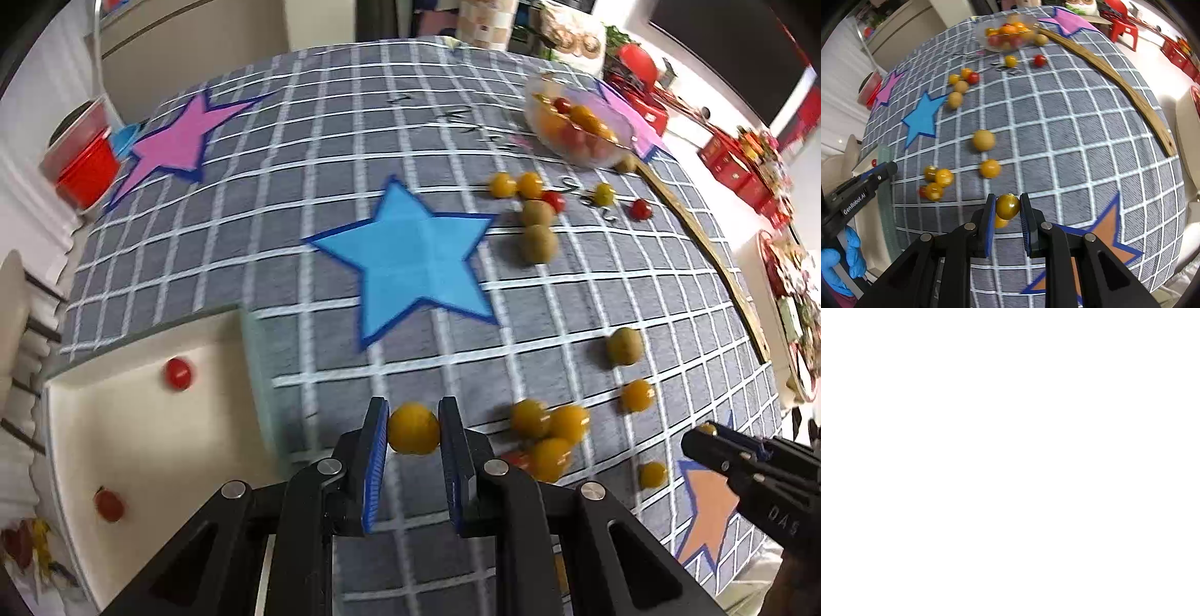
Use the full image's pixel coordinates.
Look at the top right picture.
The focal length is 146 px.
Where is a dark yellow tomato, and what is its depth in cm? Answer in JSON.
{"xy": [1008, 205], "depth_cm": 10.3}
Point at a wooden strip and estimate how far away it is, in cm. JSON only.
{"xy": [1117, 78], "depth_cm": 15.1}
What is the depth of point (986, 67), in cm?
22.0
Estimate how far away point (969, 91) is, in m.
0.213
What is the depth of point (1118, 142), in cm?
14.2
